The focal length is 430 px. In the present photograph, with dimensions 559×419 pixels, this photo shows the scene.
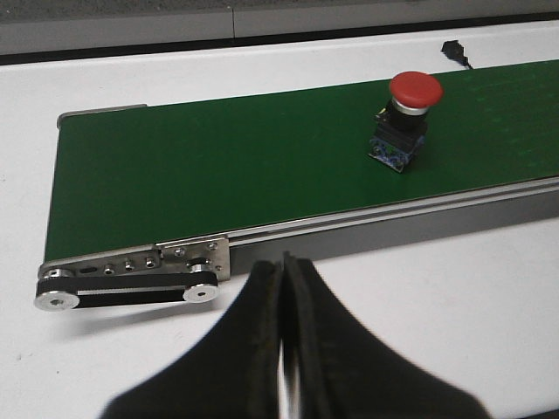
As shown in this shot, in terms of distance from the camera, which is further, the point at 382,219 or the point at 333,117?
the point at 333,117

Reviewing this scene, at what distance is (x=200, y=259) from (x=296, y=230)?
0.256 ft

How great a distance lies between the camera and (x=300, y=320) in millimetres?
88

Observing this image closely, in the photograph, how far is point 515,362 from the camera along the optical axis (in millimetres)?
337

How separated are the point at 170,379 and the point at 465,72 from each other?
46.3cm

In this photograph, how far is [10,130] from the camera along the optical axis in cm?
46.9

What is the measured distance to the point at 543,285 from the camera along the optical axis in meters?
0.379

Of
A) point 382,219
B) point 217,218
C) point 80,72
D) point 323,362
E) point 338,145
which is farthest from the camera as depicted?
point 80,72

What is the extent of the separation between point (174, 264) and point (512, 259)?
0.983 feet

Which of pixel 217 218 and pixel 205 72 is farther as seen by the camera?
pixel 205 72

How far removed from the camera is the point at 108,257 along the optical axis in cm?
30.5

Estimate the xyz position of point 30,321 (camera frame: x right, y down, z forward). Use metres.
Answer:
(-0.199, 0.105, 0.343)

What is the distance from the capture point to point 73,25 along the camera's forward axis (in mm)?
523

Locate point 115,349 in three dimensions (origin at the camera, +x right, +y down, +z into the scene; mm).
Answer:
(-127, 123, 333)

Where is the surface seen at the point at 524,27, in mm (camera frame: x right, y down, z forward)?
(359, -239, 635)

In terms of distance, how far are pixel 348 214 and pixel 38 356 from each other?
0.260 m

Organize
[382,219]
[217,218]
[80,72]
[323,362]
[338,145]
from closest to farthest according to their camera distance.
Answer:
[323,362] → [217,218] → [382,219] → [338,145] → [80,72]

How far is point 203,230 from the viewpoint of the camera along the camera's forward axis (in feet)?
1.052

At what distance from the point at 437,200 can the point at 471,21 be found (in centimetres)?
41.4

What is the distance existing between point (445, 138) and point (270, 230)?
0.185 meters

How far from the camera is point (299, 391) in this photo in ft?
0.277

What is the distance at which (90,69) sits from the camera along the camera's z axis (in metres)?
0.537

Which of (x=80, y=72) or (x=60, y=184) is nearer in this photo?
(x=60, y=184)
